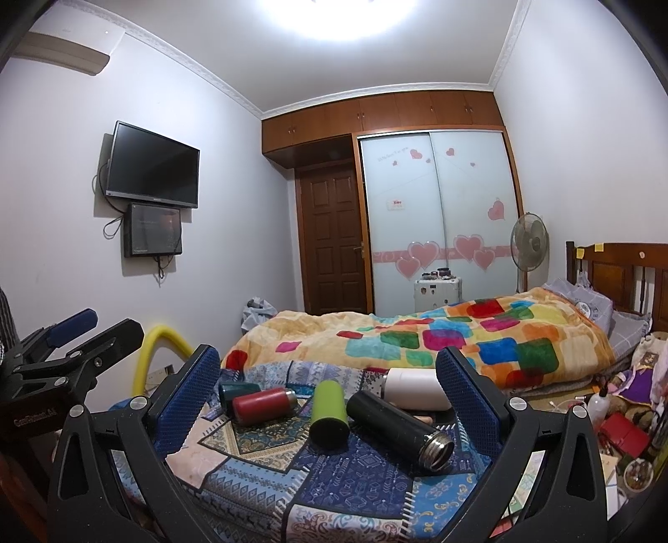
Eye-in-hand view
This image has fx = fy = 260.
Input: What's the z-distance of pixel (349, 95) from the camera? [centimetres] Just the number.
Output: 216.5
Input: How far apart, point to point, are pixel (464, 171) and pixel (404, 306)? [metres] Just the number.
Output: 1.388
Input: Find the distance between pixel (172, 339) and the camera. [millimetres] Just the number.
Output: 1337
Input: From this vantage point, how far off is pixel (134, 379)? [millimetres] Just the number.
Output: 1038
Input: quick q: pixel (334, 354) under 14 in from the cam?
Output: no
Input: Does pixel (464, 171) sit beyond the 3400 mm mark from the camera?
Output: no
